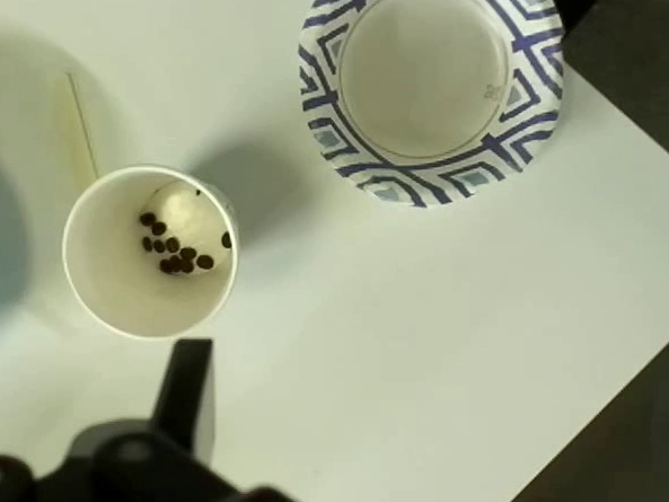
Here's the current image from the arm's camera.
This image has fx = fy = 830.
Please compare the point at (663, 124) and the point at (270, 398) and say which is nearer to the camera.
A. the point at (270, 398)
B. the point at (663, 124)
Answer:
A.
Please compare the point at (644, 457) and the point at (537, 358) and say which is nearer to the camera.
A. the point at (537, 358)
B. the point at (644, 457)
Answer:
A.
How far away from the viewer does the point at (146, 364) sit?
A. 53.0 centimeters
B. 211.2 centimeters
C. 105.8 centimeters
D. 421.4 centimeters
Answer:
A.
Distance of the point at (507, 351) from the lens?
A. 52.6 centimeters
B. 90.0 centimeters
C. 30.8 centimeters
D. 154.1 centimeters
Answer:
A.
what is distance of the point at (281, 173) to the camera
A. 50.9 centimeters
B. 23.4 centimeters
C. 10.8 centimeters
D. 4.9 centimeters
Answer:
A.
